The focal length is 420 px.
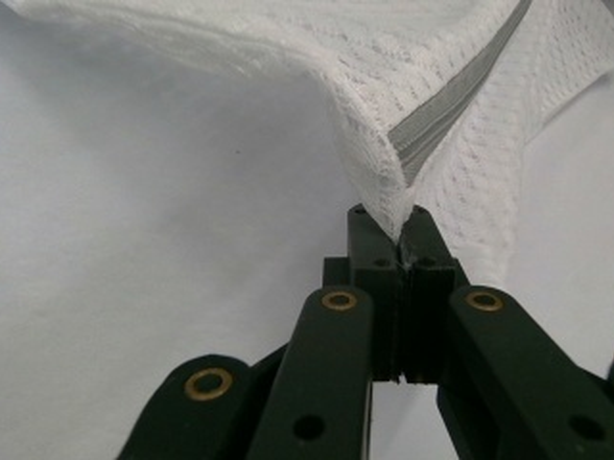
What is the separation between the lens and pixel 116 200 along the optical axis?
12.6 cm

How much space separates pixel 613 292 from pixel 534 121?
0.311ft

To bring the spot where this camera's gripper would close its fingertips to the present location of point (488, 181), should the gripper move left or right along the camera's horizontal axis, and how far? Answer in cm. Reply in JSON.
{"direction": "right", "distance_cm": 5.7}

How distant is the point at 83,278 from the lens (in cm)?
11.7

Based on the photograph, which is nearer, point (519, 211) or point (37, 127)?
point (37, 127)

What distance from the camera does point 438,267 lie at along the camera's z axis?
0.259ft

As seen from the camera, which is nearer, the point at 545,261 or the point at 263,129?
the point at 263,129

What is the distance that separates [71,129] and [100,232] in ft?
0.107

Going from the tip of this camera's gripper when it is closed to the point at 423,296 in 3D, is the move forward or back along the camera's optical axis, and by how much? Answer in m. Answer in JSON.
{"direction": "back", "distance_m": 0.030}

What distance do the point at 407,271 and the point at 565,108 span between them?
199 mm

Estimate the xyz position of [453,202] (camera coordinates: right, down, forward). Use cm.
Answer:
(5.9, -1.1, 16.3)

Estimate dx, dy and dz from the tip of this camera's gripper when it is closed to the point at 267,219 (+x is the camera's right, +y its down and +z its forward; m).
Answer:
(-0.032, -0.006, 0.029)

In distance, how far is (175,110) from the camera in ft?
0.456

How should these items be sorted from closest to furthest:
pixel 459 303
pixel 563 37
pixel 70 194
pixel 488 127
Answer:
pixel 459 303, pixel 70 194, pixel 488 127, pixel 563 37

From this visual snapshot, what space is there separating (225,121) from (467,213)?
99mm

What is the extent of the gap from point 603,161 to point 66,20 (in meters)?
0.259

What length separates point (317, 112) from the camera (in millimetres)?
157

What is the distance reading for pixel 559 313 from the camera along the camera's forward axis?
17.8 cm

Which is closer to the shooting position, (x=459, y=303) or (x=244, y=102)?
(x=459, y=303)

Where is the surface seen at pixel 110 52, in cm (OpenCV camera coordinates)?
(-6.2, -5.6, 13.7)

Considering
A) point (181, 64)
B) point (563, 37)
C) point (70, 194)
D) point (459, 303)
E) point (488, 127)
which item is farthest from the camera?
point (563, 37)

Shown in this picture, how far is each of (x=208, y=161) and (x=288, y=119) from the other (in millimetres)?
34

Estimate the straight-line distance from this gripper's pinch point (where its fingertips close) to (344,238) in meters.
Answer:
0.036

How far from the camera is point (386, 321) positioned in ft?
0.267

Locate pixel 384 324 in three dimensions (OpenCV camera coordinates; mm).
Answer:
(15, 19, 81)

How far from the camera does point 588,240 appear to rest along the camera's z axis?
0.199 meters

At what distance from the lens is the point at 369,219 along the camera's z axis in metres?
0.108
